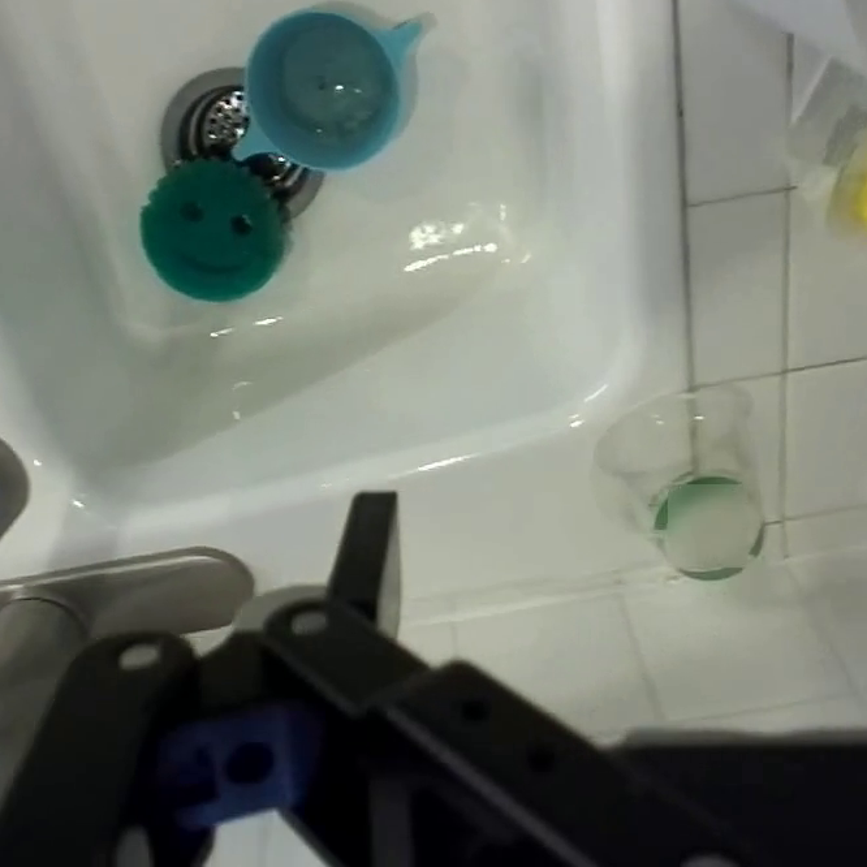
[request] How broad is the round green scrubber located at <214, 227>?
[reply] 97 mm.
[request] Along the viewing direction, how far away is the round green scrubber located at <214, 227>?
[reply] 665 mm.
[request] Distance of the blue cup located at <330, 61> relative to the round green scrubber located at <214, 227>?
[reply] 139 mm.
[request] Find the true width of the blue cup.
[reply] 101 mm.
